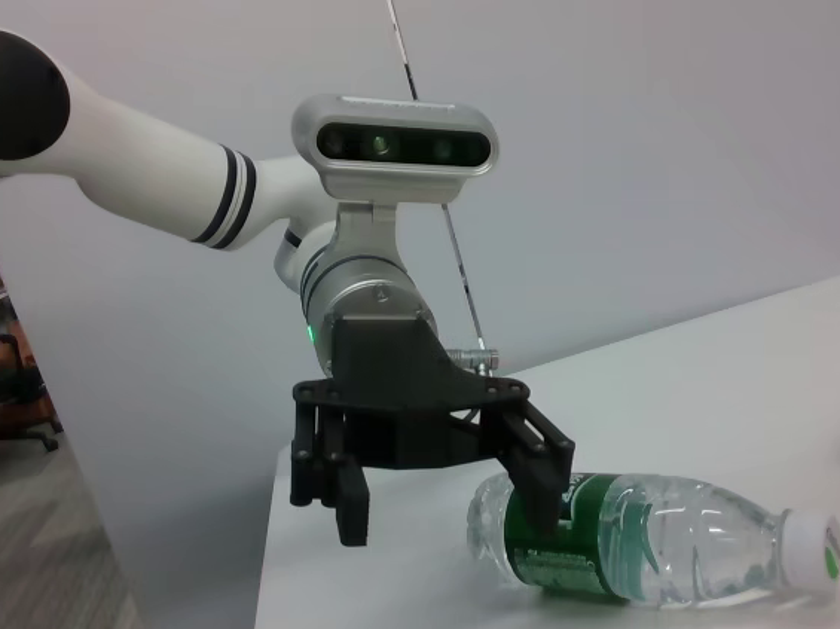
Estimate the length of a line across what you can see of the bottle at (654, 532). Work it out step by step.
Real span ≈ 6.0 cm
Edges: (650, 607), (658, 476)
Span in pixels = sqrt((658 - 650)^2 + (607 - 476)^2) = 131 px
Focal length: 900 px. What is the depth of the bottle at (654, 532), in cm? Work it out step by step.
Depth = focal length * real span / span in pixels = 900 * 6.0 / 131 = 41.2 cm
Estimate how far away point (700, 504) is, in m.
0.41
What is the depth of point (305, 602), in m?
0.53
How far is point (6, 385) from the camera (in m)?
4.22
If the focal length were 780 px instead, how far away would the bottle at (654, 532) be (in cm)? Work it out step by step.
Depth = focal length * real span / span in pixels = 780 * 6.0 / 131 = 35.7 cm
